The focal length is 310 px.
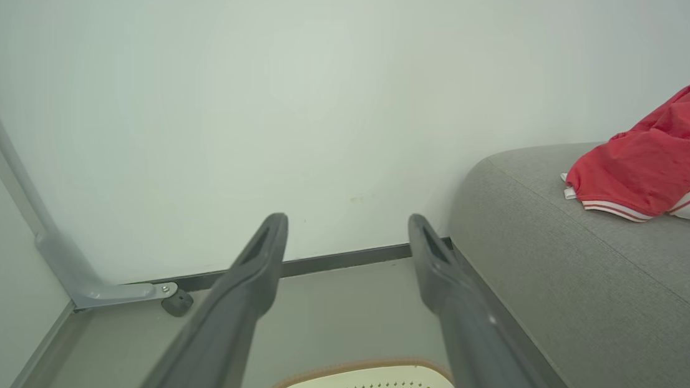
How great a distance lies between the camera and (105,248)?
652 millimetres

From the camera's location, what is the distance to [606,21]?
2.144ft

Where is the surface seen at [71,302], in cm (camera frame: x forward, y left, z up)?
(62.2, 59.8, -23.6)

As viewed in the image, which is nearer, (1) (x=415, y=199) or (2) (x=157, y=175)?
(2) (x=157, y=175)

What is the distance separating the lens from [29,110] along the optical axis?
503 millimetres

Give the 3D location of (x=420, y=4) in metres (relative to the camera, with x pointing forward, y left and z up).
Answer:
(0.566, -0.138, 0.348)

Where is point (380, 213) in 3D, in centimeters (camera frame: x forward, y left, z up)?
(77.7, -9.4, -4.9)

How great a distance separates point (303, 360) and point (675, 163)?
26.83 inches

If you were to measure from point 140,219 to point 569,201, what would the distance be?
0.828 m

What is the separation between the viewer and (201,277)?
0.741 meters

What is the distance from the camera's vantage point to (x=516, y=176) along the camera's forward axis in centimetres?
58.7

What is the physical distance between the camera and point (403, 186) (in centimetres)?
75.3

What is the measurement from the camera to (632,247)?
0.395m

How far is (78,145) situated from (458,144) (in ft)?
2.584

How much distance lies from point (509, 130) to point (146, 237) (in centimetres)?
88.4

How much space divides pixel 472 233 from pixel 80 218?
2.759 feet

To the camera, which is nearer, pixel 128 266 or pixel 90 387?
pixel 90 387

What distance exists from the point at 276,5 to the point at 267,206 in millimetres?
393

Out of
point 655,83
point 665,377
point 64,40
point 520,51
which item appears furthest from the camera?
point 655,83

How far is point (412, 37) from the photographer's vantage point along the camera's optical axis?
0.592 m

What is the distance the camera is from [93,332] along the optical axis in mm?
634

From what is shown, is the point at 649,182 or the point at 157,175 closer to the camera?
the point at 649,182

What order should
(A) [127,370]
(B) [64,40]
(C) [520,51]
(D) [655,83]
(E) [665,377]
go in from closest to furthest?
1. (E) [665,377]
2. (B) [64,40]
3. (A) [127,370]
4. (C) [520,51]
5. (D) [655,83]
